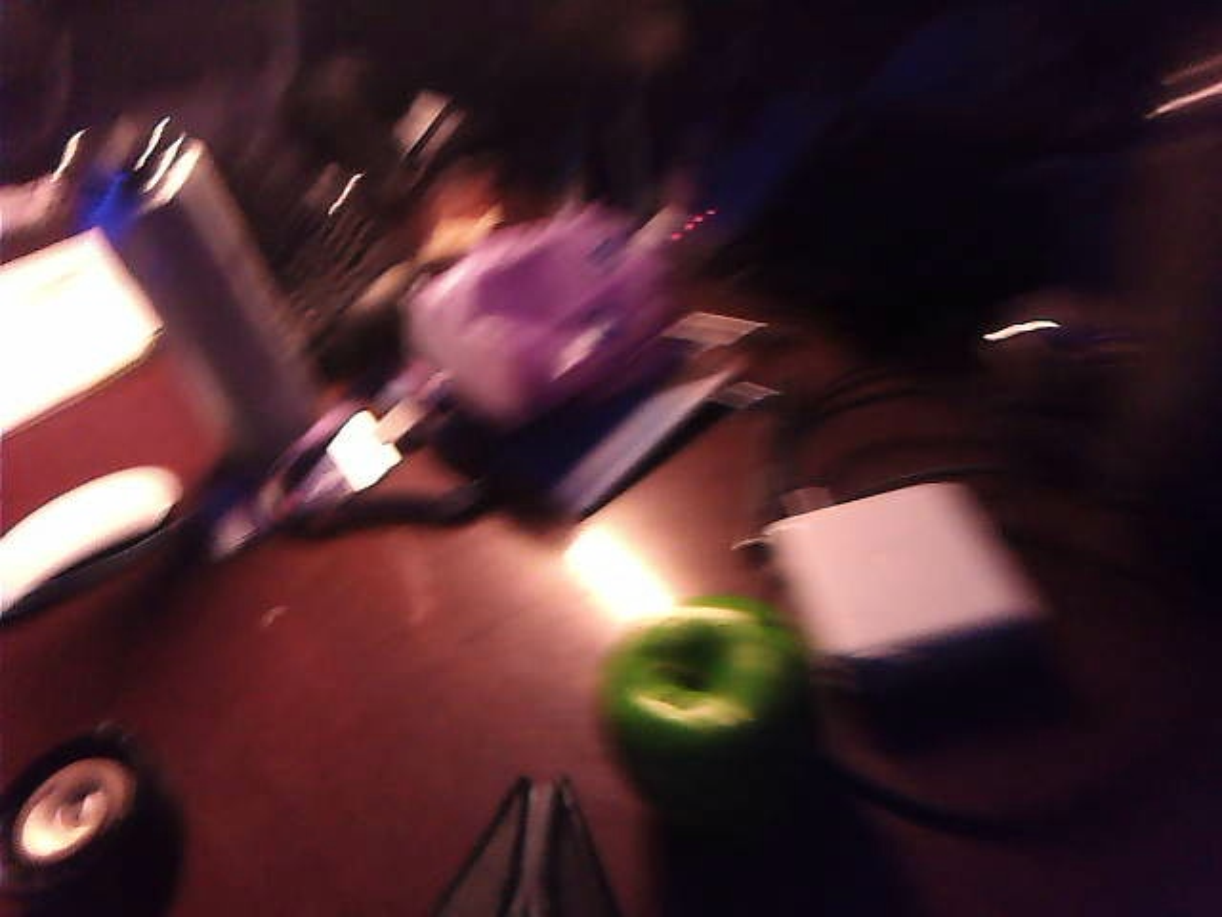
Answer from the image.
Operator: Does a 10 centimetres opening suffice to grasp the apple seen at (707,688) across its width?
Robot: yes
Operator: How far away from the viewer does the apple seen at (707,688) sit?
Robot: 28.8 centimetres
